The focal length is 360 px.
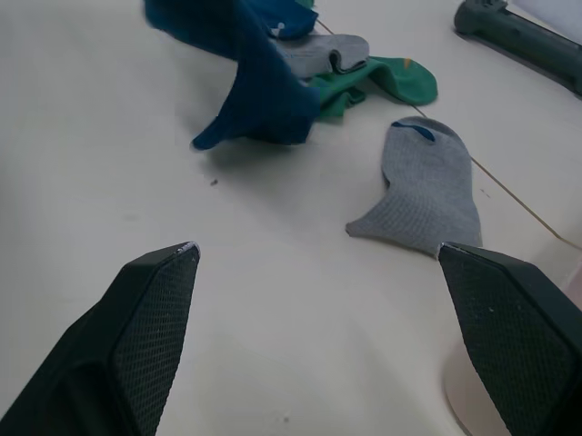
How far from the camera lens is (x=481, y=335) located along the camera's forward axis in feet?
0.27

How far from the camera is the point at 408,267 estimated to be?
0.23 metres

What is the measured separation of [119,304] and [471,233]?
0.25m

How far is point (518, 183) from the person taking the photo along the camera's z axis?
317 millimetres

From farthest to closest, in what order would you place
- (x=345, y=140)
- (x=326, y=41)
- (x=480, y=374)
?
(x=326, y=41), (x=345, y=140), (x=480, y=374)

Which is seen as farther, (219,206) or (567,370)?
(219,206)

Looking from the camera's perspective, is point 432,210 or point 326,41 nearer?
point 432,210

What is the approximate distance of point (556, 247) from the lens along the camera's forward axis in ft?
0.91

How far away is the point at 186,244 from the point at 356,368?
137mm

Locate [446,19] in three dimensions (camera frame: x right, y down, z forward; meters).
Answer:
(0.224, -0.284, 0.506)

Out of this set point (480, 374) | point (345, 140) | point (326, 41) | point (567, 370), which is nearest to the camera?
point (567, 370)

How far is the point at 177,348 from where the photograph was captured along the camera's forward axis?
86 millimetres

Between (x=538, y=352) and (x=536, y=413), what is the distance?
1.1 cm

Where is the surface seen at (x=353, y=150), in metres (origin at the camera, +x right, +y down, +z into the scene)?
(0.052, -0.055, 0.296)

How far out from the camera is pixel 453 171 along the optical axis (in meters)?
0.29

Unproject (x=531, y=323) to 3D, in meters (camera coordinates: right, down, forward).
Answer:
(0.044, 0.020, 0.064)

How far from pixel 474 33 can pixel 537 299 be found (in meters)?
0.52

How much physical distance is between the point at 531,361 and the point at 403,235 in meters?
0.18

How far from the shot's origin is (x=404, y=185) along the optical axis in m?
0.26

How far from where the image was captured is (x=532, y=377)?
2.53 inches

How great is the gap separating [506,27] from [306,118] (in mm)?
373

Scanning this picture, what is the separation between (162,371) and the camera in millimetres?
75

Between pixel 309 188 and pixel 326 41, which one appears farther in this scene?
pixel 326 41
